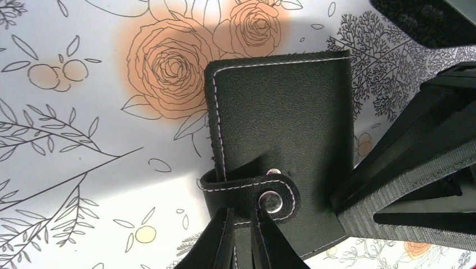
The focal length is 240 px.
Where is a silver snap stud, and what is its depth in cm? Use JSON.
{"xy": [270, 201], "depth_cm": 10.1}
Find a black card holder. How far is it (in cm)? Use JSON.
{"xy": [280, 96], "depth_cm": 10.3}
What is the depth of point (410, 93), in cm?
15.6
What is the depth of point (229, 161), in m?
0.10
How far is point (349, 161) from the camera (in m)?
0.13
